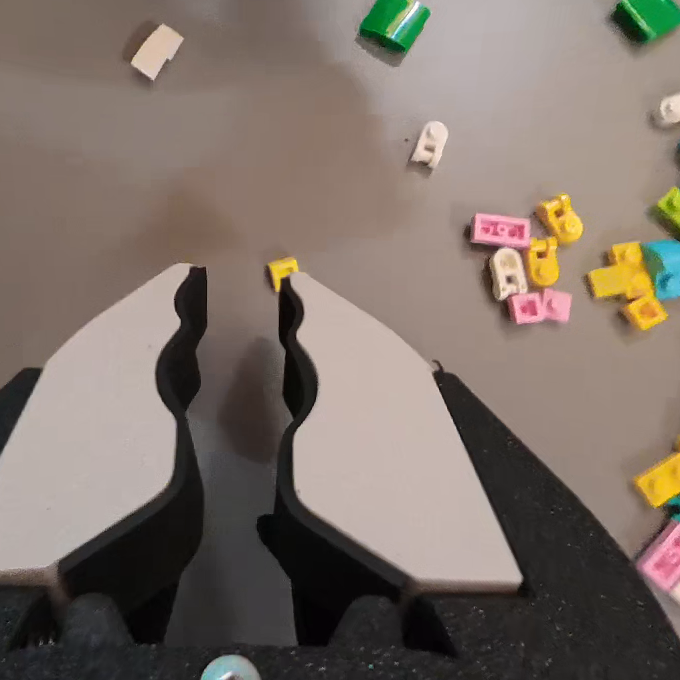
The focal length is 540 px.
What distance separates point [86, 312] from the camera?
A: 14.7cm B: 8.8cm
A
How far is point [21, 342] from point [84, 494]?
A: 34.6cm B: 5.2cm C: 9.7cm D: 18.3cm
C
How much extra distance from the camera does point [114, 276] have compared with point [55, 610]?
A: 9.1cm B: 16.9cm
A
how far apart point [114, 276] and point [368, 173]
A: 8.4cm B: 5.3cm C: 3.4cm
A
Give an estimate of the distance between point [86, 312] and point [55, 610].
A: 7.2cm B: 10.5cm C: 15.4cm
B
So which is further, point [368, 173] or point [84, 494]?
A: point [84, 494] B: point [368, 173]
B
Tell me the distance from the viewpoint to point [588, 67].
A: 18.9cm B: 38.4cm C: 9.3cm
A
